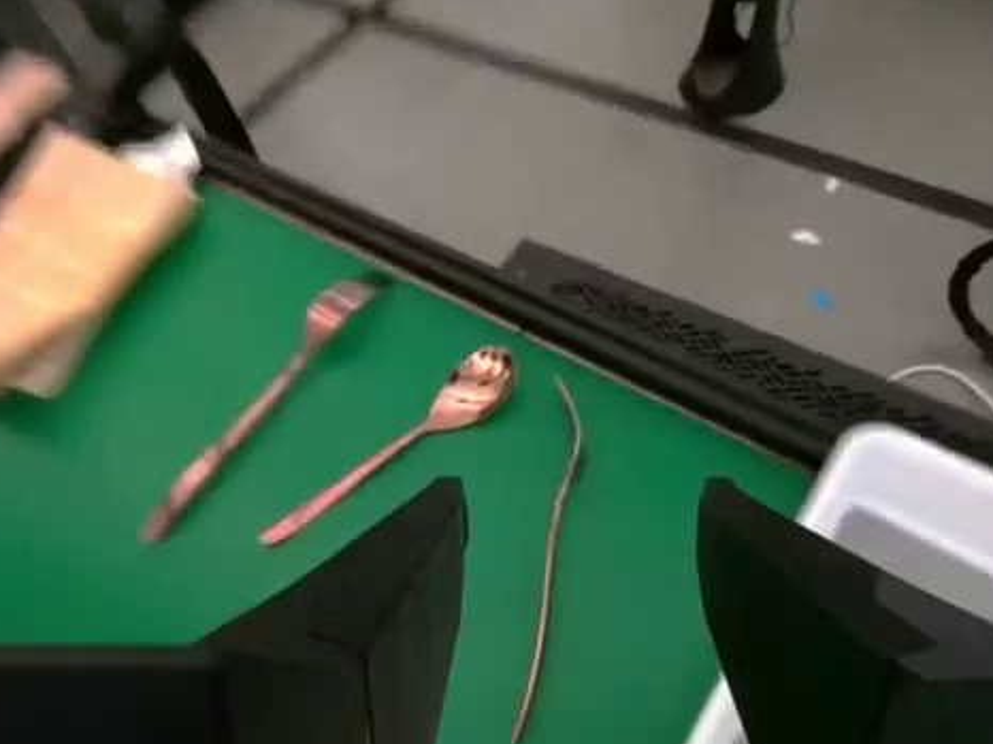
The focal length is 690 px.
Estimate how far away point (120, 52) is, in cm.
52.0
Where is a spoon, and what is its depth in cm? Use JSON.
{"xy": [476, 389], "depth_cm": 37.3}
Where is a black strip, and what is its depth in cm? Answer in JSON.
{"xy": [898, 186], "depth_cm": 150.9}
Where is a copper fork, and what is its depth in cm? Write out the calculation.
Location: (344, 299)
Endpoints: (144, 526), (367, 273)
Span in pixels = sqrt((367 - 144)**2 + (526 - 273)**2) = 337 px
True span ~ 19.0 cm
Distance = focal length * true span / span in pixels = 690 * 19.0 / 337 = 38.9 cm
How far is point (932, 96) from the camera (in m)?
1.636
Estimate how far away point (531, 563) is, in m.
0.331
